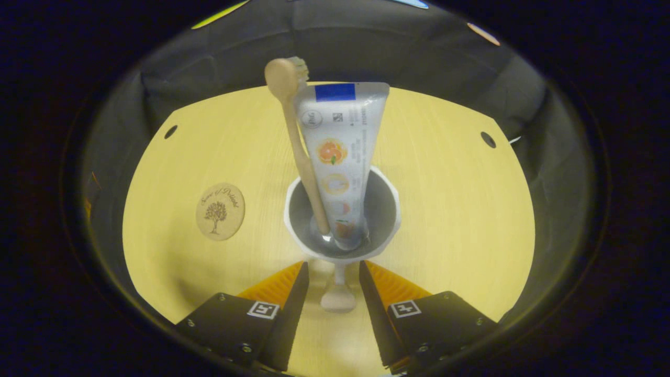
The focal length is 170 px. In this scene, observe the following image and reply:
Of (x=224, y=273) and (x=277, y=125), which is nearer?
(x=224, y=273)

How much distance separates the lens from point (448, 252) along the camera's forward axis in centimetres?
18.4

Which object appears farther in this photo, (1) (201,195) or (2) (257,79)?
(2) (257,79)

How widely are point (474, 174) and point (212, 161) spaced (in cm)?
46.7

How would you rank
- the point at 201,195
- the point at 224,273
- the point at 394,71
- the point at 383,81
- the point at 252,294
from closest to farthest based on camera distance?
the point at 252,294 → the point at 224,273 → the point at 201,195 → the point at 394,71 → the point at 383,81

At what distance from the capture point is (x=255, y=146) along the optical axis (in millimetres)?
241

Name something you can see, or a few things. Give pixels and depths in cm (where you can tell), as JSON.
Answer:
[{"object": "toothpaste tube", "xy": [339, 156]}, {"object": "round wooden coaster", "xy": [220, 210], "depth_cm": 19.4}, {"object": "white cup", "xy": [386, 209]}, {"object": "wooden toothbrush", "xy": [295, 141]}, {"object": "wooden desktop", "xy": [449, 209], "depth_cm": 20.7}]

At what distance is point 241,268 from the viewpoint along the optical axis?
171mm

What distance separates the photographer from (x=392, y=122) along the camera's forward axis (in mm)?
270

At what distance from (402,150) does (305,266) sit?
227 mm

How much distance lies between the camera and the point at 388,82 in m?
0.374

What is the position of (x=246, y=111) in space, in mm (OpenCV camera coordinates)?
(-191, -195, 279)

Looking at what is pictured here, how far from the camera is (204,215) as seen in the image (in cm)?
19.0

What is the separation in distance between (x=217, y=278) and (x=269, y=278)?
5.56 inches

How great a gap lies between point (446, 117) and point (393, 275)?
0.385m

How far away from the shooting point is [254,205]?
8.05 inches

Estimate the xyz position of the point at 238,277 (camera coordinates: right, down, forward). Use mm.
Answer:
(-127, 124, 166)

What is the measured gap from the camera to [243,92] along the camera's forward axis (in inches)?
12.49
